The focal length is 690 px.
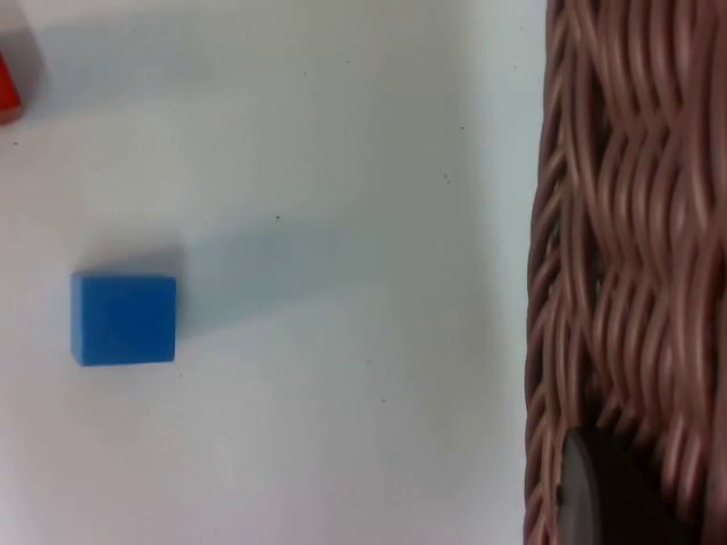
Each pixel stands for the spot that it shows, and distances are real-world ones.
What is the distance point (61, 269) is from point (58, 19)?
0.08 metres

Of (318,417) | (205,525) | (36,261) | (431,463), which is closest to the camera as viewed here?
(36,261)

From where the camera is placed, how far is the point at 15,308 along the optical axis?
0.765 ft

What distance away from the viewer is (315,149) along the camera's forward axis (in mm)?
283

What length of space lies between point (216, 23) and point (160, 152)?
0.05 meters

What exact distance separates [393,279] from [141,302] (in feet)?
0.38

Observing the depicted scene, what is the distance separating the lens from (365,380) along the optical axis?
29.7 centimetres

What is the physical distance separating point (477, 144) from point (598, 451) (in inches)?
8.47

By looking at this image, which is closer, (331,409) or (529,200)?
(331,409)

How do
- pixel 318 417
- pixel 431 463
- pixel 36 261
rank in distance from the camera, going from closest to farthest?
pixel 36 261 < pixel 318 417 < pixel 431 463

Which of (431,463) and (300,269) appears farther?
(431,463)

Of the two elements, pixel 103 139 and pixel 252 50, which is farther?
pixel 252 50

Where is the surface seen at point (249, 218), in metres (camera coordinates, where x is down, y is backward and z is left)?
(-0.026, -0.271, 0.046)

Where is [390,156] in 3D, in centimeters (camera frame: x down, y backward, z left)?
(-5.6, -30.0, -0.9)

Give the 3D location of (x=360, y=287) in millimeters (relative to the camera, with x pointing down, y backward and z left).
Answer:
(1, -295, 3)

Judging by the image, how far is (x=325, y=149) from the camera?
28.5cm

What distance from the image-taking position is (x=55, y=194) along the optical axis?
0.781 ft

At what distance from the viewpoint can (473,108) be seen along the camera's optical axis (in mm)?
319

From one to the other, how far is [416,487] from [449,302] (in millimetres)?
84

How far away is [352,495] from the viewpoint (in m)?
0.30

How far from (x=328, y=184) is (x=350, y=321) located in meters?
0.06

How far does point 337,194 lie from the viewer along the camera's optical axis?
0.29 metres

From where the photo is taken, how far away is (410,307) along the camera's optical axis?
1.007 feet
